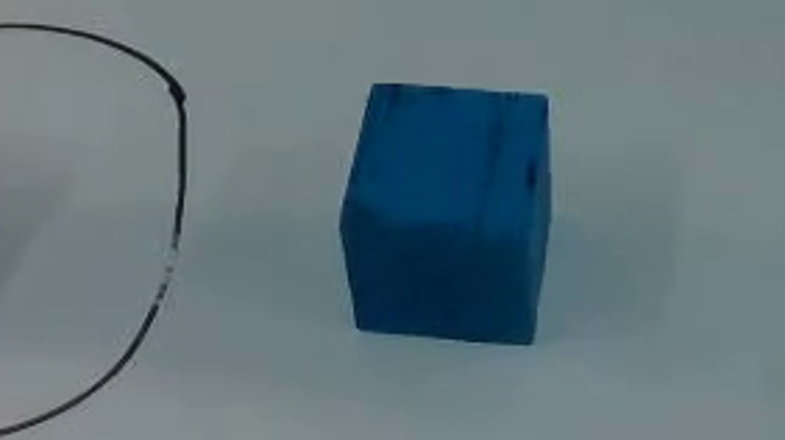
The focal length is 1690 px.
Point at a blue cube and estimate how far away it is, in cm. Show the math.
Position in the image: (446, 193)
Opposite edges: (436, 335), (455, 91)
Size in pixels = sqrt((455 - 436)^2 + (335 - 91)^2) = 245 px
True size: about 6.8 cm
Depth = focal length * true size / size in pixels = 1690 * 6.8 / 245 = 46.9 cm
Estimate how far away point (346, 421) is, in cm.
45.7
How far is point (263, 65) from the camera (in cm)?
54.4
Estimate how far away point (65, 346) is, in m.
0.475
